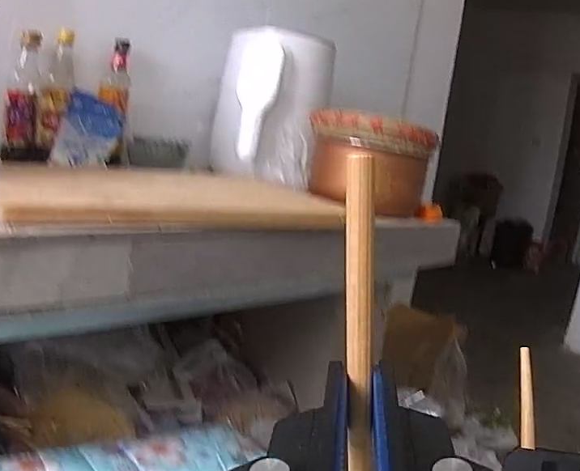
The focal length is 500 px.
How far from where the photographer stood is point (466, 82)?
5001mm

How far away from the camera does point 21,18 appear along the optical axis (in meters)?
0.790

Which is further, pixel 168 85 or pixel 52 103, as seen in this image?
pixel 168 85

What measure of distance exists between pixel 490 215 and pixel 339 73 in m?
3.814

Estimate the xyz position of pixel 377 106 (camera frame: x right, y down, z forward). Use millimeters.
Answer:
(266, -404, 1497)

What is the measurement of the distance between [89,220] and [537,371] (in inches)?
91.98

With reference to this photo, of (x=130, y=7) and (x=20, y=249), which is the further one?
(x=130, y=7)

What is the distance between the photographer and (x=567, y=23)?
415.3 centimetres

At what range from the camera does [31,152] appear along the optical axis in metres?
0.830

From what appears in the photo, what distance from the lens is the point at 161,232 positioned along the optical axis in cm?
48.2

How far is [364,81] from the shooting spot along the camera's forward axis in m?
1.434

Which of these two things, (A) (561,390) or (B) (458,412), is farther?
(A) (561,390)

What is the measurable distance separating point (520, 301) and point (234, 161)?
3.081 metres

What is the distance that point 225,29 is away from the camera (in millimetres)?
1092

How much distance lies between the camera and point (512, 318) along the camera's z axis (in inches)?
116.74

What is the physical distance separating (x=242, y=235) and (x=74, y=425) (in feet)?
1.373

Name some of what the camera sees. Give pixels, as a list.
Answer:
- single wooden chopstick (357,388)

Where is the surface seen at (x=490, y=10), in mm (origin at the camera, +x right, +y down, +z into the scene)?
(2114, -2503, 4745)
